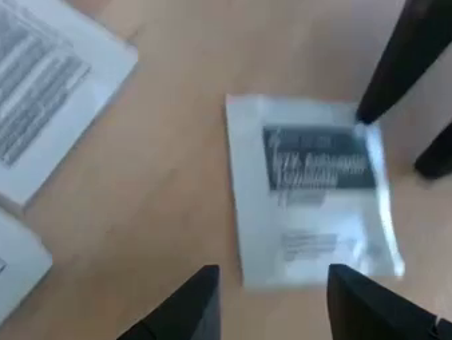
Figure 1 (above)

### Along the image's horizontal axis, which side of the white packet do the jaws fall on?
left

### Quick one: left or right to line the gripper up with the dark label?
right

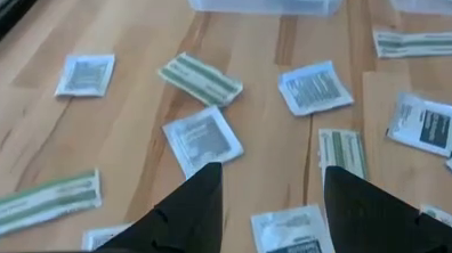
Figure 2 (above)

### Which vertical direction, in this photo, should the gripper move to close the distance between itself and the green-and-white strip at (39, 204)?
down

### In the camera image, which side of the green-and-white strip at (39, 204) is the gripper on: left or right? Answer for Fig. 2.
right

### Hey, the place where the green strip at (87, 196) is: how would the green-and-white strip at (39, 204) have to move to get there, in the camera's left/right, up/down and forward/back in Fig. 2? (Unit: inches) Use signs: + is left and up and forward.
[-1.4, +0.2, +0.1]

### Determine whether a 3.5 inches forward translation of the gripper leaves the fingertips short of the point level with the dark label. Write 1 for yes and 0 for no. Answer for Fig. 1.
0

